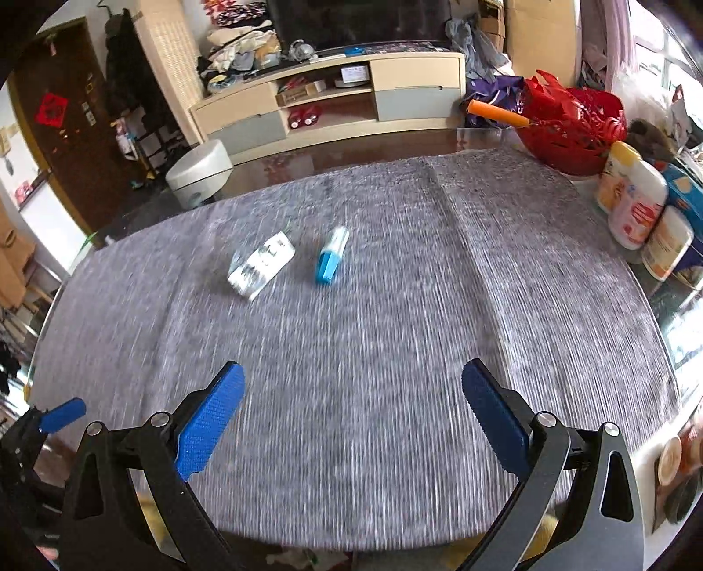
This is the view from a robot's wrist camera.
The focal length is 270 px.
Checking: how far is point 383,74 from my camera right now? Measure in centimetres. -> Point 383,74 lies at roughly 101.9 centimetres from the camera.
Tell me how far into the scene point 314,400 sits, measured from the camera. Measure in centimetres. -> Point 314,400 is at a depth of 17.8 centimetres.
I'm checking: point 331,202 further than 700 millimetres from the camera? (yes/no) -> No.
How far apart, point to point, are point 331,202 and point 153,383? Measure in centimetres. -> The Euclidean distance from point 331,202 to point 153,383 measures 28.2 centimetres.
